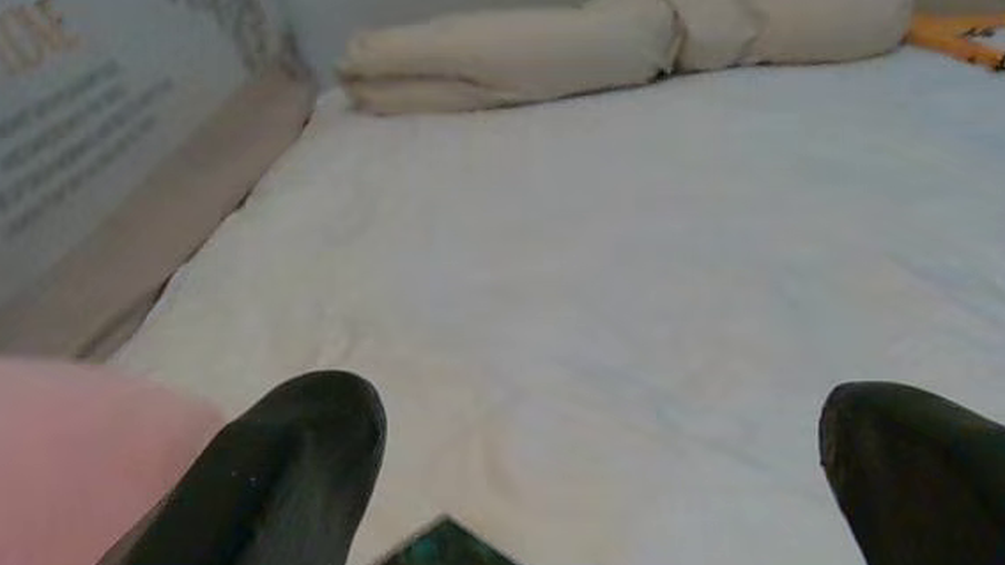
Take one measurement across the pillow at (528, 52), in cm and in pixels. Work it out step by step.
Actual span: about 49.0 cm
Edge pixels: (345, 88), (677, 24)
Apparent span = sqrt((677 - 345)^2 + (88 - 24)^2) = 338 px
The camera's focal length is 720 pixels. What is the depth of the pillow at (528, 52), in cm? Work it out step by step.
Depth = focal length * actual span / apparent span = 720 * 49.0 / 338 = 104.4 cm
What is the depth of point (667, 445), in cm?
41.9
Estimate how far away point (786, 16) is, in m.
1.033
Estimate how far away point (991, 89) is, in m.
0.887
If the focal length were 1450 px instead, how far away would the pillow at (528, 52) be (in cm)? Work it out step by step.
Depth = focal length * actual span / apparent span = 1450 * 49.0 / 338 = 210.2 cm
